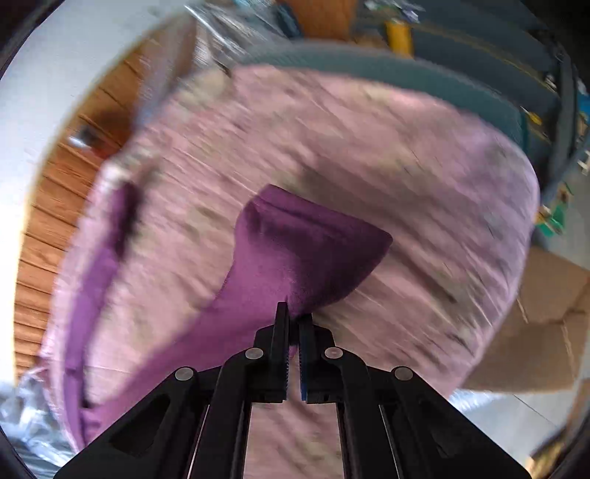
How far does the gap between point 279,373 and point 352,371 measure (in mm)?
25

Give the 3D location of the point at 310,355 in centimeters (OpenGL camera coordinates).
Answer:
(0.7, -3.9, -7.9)

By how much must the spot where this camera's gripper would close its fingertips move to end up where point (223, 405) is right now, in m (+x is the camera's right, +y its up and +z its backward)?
(-0.021, -0.007, 0.078)

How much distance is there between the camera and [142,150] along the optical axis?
0.42 m

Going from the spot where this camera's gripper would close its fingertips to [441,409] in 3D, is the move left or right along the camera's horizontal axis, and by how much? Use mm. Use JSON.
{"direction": "right", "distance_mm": 45}

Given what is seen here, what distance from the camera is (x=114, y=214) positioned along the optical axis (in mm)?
325

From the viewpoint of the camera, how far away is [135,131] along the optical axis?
1.437 feet

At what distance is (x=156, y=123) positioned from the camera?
17.41 inches

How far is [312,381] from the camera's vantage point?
0.223 ft

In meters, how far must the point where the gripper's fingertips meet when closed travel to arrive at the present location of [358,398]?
0.08

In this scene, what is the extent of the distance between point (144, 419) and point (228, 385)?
32 mm

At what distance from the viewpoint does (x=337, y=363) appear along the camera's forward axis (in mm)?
71

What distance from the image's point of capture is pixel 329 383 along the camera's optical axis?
0.219ft

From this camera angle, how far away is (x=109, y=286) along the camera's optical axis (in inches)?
12.40

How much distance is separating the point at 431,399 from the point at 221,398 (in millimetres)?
65

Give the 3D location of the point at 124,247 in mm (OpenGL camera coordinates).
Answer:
(-305, 6, -328)

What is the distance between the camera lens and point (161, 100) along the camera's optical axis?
16.70 inches

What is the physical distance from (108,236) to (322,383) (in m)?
0.43

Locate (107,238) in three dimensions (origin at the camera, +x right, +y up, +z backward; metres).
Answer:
(-0.342, 0.023, -0.314)

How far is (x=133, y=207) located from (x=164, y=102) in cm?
32.0
